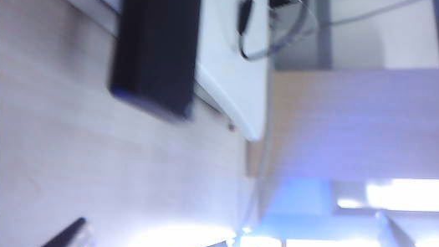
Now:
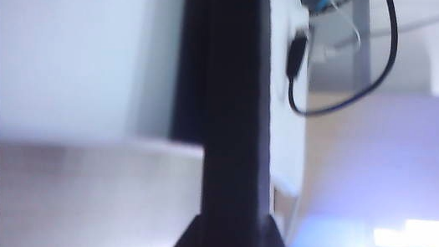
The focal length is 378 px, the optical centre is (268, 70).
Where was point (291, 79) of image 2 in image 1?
[240, 33]
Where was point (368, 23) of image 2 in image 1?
[329, 14]
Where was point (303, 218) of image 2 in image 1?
[276, 186]
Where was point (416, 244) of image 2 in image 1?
[375, 202]
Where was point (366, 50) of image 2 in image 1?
[328, 38]
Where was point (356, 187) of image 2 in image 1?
[317, 149]
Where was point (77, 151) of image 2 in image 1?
[80, 37]
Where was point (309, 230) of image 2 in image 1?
[282, 196]
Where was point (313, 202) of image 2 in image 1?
[280, 164]
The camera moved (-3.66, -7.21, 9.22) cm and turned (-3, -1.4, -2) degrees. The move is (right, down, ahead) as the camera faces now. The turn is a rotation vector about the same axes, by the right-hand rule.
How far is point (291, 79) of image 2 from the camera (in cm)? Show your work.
Match in image 1: (240, 33)
Lens distortion: small
With the camera's turn undone = (240, 33) rotated by (3, 1.4, 2) degrees = (251, 12)
Disparity in y = 12 - 79 = -67 px
Pixels from centre = 12 - 70 = -58 px
Depth = (focal length · move down - pixels from centre · move ahead) / disparity = (378 · (-7.21) - (-58) · 9.22) / (-67) = (-2725.38 - (-534.76)) / (-67) = -2190.62 / (-67) = 32.7 cm
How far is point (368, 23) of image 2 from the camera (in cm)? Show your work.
Match in image 1: (329, 14)
Lens distortion: small
With the camera's turn undone = (329, 14) rotated by (3, 1.4, 2) degrees = (341, -4)
Disparity in x = 341 - 368 = -27 px
Pixels from centre = 341 - 268 = 73 px
Depth = (focal length · move right - pixels from centre · move ahead) / disparity = (378 · (-3.66) - 73 · 9.22) / (-27) = (-1383.48 - 673.06) / (-27) = -2056.54 / (-27) = 76.2 cm
